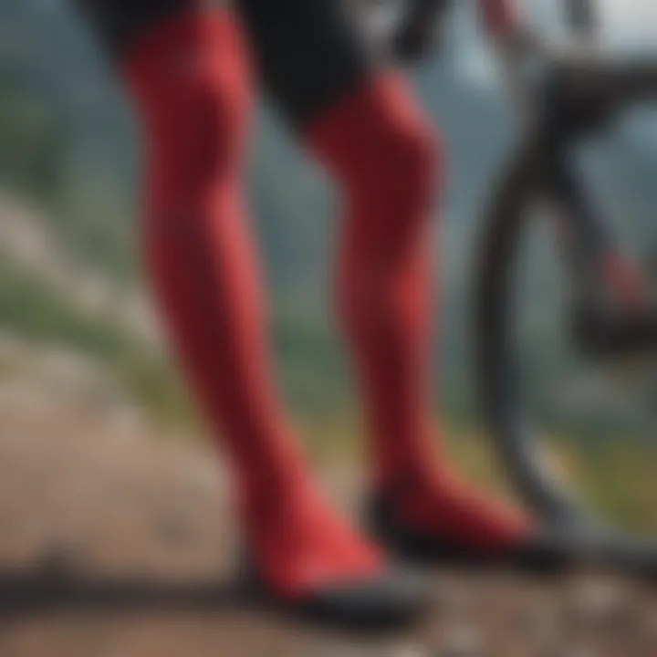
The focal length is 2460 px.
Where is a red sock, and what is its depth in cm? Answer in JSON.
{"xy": [224, 288], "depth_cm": 250.3}
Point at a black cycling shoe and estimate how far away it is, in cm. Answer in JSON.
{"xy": [461, 552], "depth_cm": 262.8}
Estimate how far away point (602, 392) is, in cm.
266.4
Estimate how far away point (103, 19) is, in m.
2.507
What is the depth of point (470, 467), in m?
2.661
